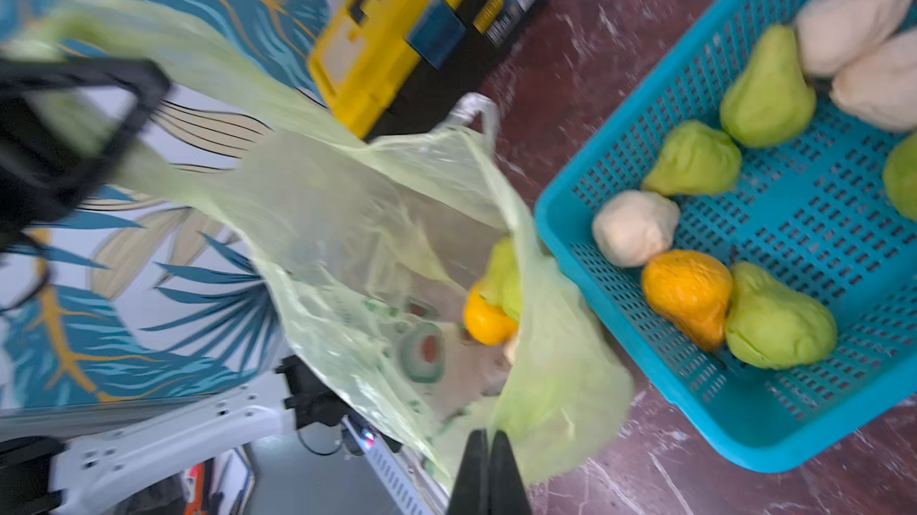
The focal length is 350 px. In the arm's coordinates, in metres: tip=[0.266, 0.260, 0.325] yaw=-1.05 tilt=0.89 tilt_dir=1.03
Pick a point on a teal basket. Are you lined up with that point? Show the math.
Teal basket: pixel (903, 279)
Going straight down, the gripper lands at: (647, 383)
Gap right in the image ~ 0.195 m
Gap up in the image ~ 0.081 m
Image right, in the arm's axes = (cos(yaw), sin(yaw)) = (cos(-1.05), sin(-1.05)) = (0.498, -0.867)
Image up, in the arm's axes = (-sin(yaw), cos(yaw)) = (0.867, 0.498)
Move = gap right * image right + gap up * image up = 0.195 * (0.498, -0.867) + 0.081 * (0.867, 0.498) = (0.167, -0.129) m
New position = tip + move = (0.266, 0.260) + (0.167, -0.129) = (0.433, 0.131) m
Length of the move = sqrt(0.167**2 + (-0.129)**2) = 0.211 m
Lined up (within 0.02 m)? 0.211 >= 0.02, so no
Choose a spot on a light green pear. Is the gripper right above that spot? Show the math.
Light green pear: pixel (767, 105)
Going straight down, the gripper lands at: (647, 383)
Gap right in the image ~ 0.128 m
Gap up in the image ~ 0.221 m
Image right, in the arm's axes = (cos(yaw), sin(yaw)) = (cos(-1.05), sin(-1.05)) = (0.498, -0.867)
Image up, in the arm's axes = (-sin(yaw), cos(yaw)) = (0.867, 0.498)
Move = gap right * image right + gap up * image up = 0.128 * (0.498, -0.867) + 0.221 * (0.867, 0.498) = (0.255, -0.001) m
New position = tip + move = (0.266, 0.260) + (0.255, -0.001) = (0.521, 0.259) m
Length of the move = sqrt(0.255**2 + (-0.001)**2) = 0.255 m
Lined up (within 0.02 m)? 0.255 >= 0.02, so no
